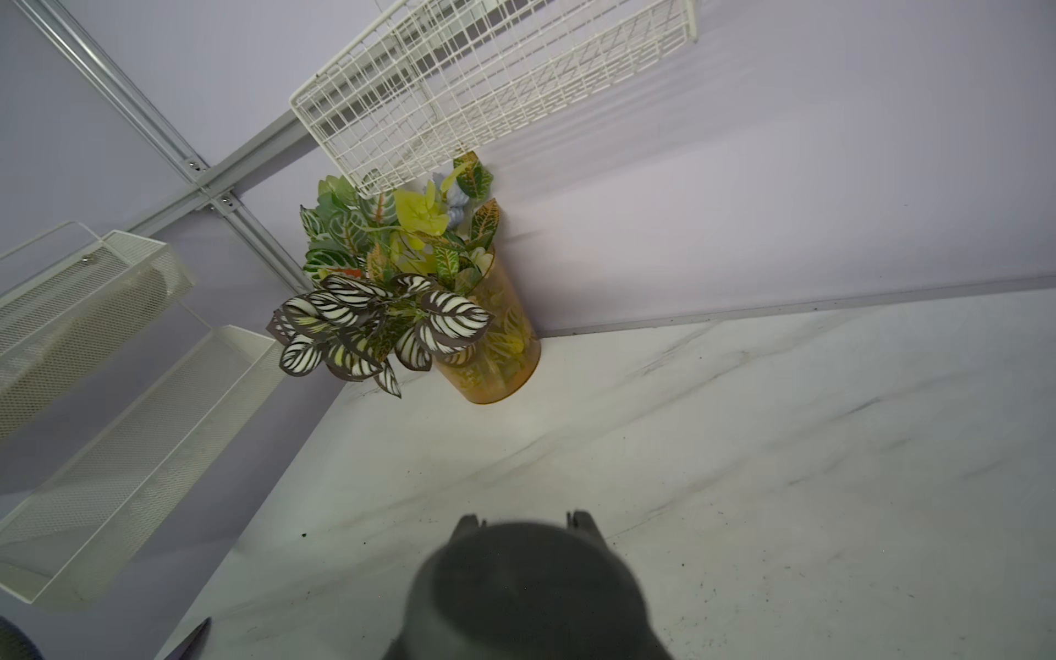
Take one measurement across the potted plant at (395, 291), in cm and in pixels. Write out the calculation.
Actual size ~ 26.0 cm
Edges: (275, 313), (505, 272)
Size in the image = sqrt((505 - 275)**2 + (313 - 272)**2) = 234 px
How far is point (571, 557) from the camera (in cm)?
7.1
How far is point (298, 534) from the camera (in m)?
0.531
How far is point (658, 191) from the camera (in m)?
0.409
